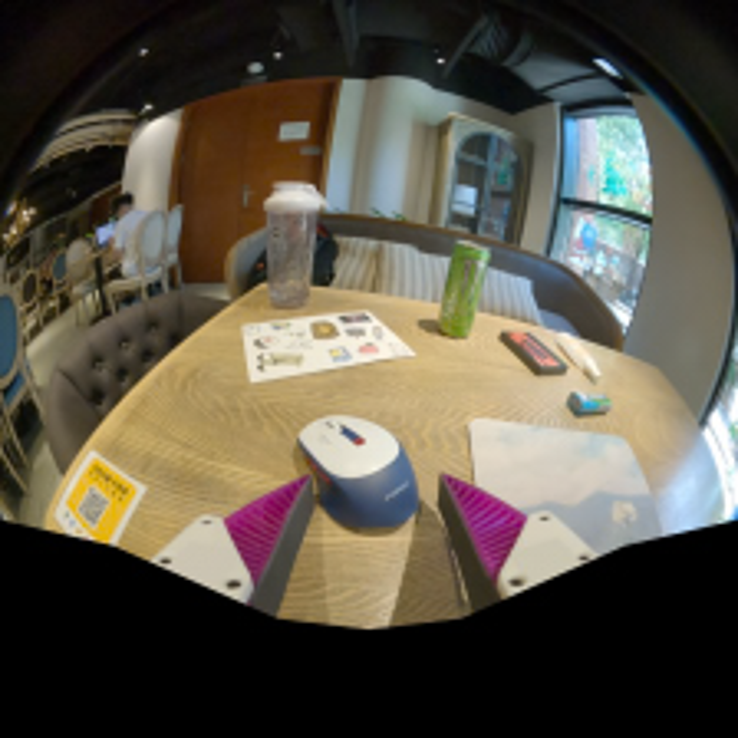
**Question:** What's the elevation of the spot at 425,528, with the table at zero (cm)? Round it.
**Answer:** Approximately 0 cm

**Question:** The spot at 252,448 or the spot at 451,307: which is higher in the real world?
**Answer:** The spot at 451,307

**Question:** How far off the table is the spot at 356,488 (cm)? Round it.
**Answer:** Approximately 3 cm

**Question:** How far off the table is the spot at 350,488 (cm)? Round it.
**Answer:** Approximately 3 cm

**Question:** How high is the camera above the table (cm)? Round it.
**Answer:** Approximately 19 cm

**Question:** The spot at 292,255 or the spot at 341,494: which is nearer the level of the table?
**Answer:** The spot at 341,494

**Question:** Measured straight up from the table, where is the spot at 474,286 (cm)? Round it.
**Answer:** Approximately 9 cm

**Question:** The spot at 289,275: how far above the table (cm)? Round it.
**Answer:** Approximately 6 cm

